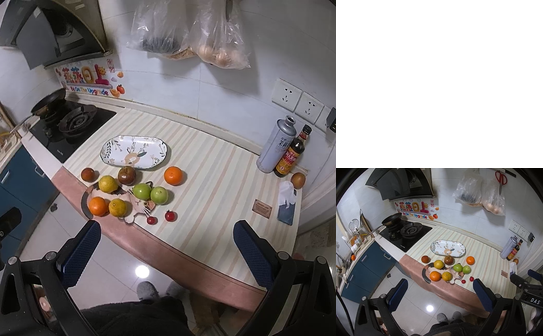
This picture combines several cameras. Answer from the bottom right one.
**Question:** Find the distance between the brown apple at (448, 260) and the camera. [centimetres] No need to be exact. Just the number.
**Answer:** 52

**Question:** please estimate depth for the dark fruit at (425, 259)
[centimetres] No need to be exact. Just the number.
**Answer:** 54

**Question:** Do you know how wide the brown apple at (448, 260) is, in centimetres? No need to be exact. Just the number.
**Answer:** 7

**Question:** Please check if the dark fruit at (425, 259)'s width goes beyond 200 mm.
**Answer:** no

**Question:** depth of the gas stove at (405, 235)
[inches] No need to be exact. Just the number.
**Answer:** 28

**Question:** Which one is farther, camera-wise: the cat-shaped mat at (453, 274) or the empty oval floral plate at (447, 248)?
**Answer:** empty oval floral plate

